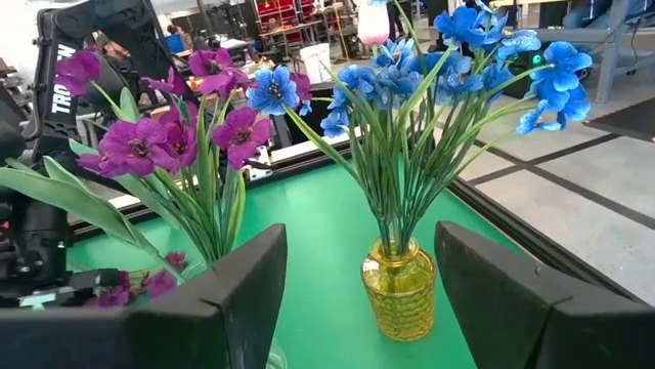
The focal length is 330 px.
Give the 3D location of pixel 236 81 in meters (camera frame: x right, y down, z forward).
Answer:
(-0.050, -0.057, 0.188)

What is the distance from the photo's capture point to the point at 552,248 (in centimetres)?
38.2

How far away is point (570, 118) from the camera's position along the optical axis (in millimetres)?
234

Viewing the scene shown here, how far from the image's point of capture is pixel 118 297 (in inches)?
16.81

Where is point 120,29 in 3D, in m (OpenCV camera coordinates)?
(-0.312, -0.233, 0.499)

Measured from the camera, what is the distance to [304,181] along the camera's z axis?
0.688m

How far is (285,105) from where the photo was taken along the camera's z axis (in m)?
0.201

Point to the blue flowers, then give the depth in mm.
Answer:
(430, 72), 235 mm

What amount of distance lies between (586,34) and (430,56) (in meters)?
3.258

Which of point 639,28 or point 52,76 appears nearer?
point 52,76

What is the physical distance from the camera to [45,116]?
41.8 cm

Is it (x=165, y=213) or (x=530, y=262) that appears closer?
(x=530, y=262)

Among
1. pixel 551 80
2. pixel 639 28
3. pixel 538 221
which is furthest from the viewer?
pixel 639 28

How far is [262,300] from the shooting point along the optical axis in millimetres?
77

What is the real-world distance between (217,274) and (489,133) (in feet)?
9.195

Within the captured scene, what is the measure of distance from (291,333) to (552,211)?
170.3 centimetres

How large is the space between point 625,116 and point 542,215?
54.68 inches

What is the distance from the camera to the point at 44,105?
0.419 m
